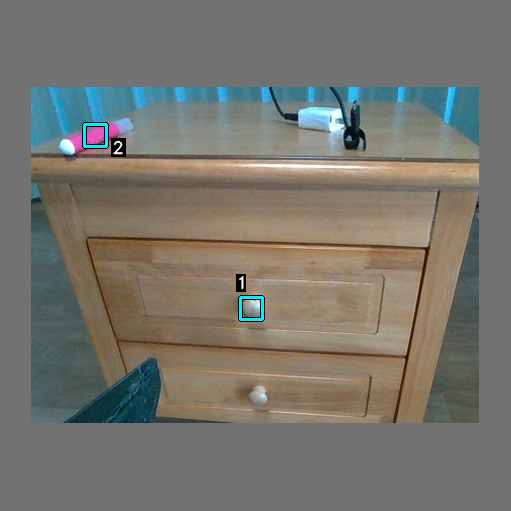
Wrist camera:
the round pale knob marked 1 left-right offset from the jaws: 4.6 cm to the left
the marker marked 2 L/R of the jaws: left
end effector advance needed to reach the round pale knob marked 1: 29.6 cm
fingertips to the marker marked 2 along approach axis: 37.3 cm
